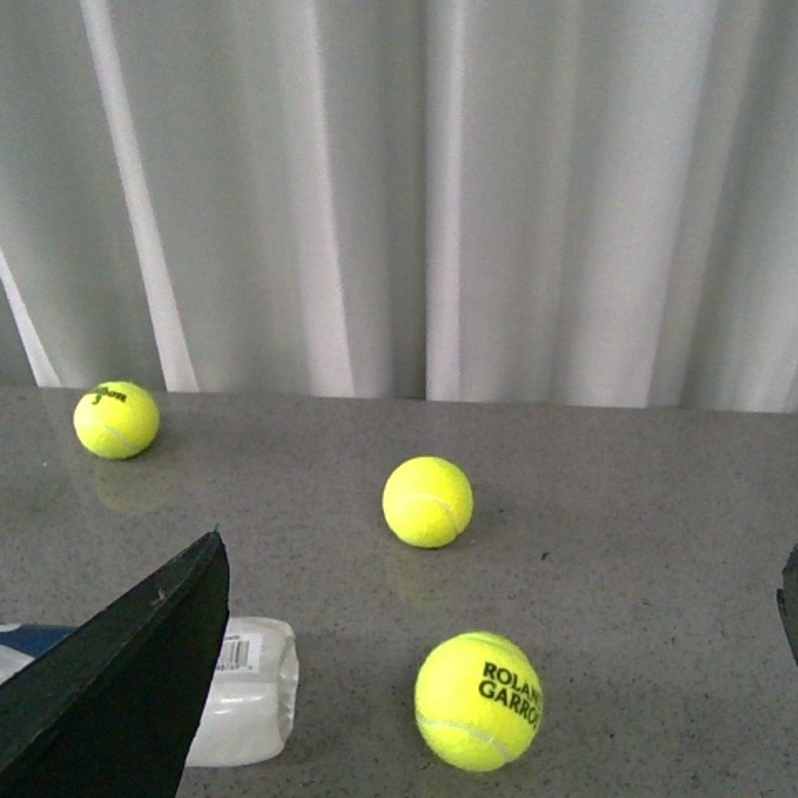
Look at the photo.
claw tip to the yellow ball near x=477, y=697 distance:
257 mm
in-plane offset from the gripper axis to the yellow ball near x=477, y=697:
10 mm to the right, 219 mm down
